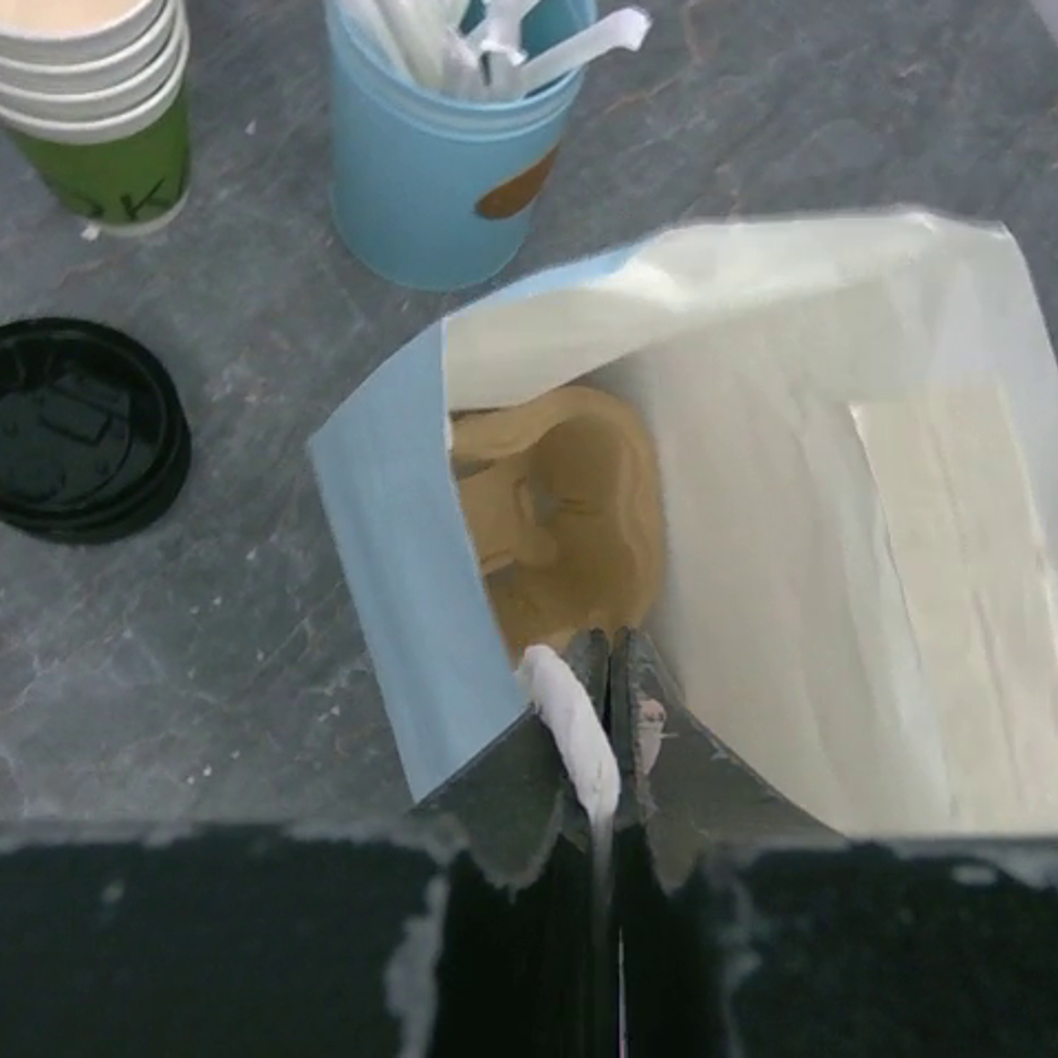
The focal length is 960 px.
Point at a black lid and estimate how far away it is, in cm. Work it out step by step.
Position in the image: (58, 430)
Edges: (58, 318), (58, 541)
Size in the image = 541 - 318 = 223 px
Actual size: about 9.2 cm
Depth = focal length * actual size / size in the image = 960 * 9.2 / 223 = 39.6 cm
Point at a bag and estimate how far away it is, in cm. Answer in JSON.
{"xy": [876, 627], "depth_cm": 22.5}
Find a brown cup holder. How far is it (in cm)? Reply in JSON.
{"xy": [549, 457], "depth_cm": 25.8}
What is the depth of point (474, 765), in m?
0.093
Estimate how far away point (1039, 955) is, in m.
0.031
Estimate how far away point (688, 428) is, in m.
0.237
